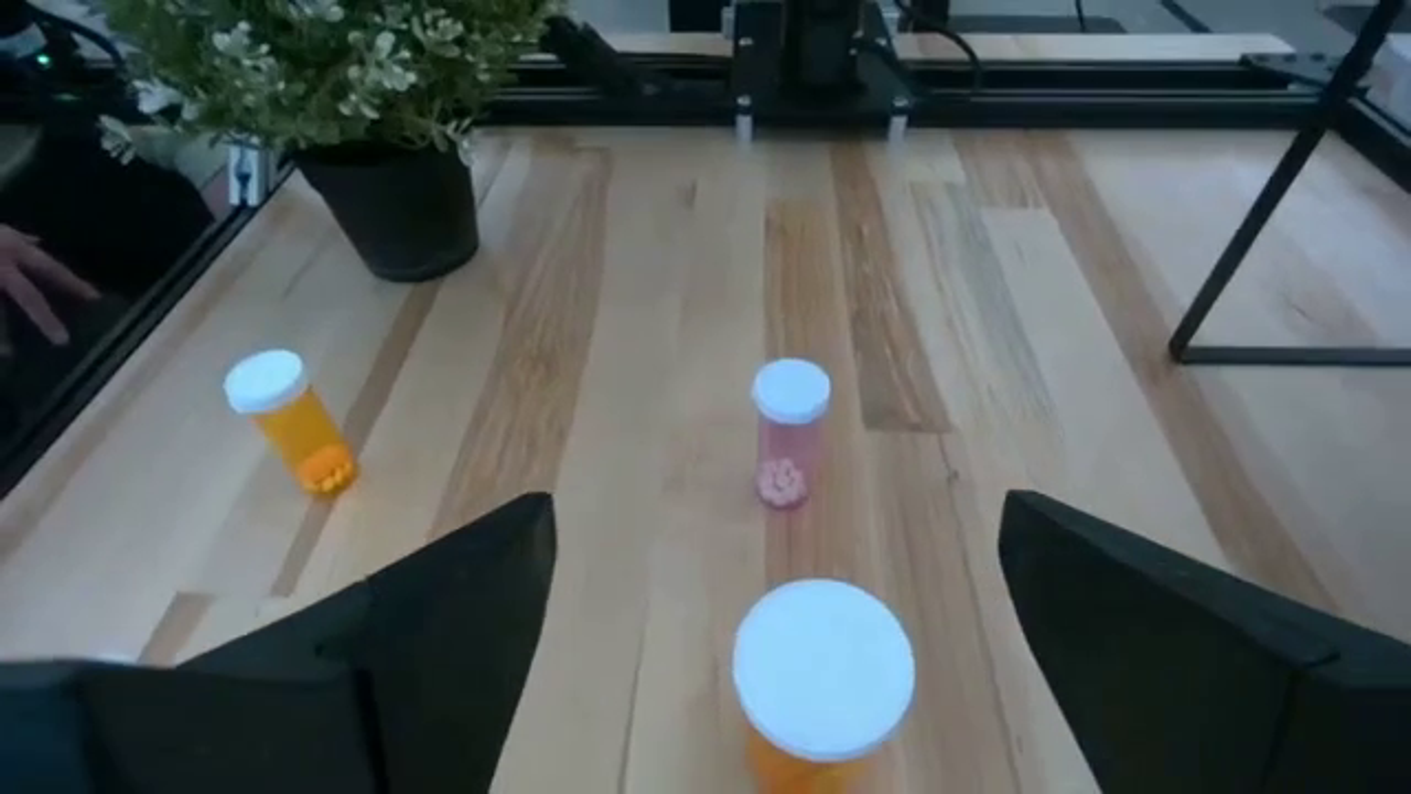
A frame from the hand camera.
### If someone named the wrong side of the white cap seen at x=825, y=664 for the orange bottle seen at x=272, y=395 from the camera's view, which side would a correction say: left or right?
left

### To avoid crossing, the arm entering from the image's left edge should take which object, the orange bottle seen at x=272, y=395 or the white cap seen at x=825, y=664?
the orange bottle

